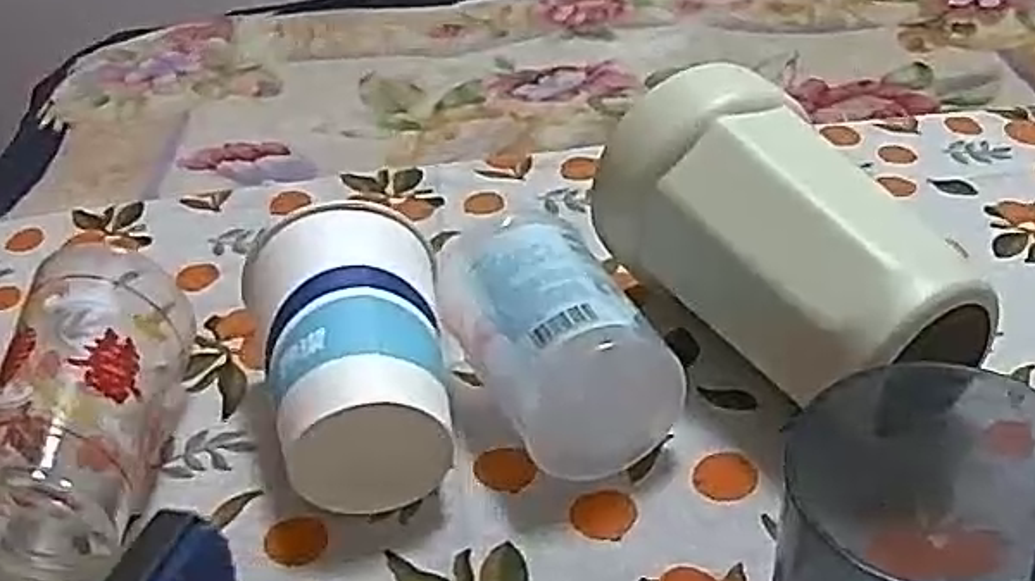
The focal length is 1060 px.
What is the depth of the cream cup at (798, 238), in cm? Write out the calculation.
True size ≈ 7.3 cm
Endpoints: (714, 333), (861, 169)
Size in pixels = sqrt((861 - 714)^2 + (333 - 169)^2) = 220 px
Depth = focal length * true size / size in pixels = 1060 * 7.3 / 220 = 35.2 cm
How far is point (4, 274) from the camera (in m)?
0.430
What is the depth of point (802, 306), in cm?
31.7
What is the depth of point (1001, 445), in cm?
20.5
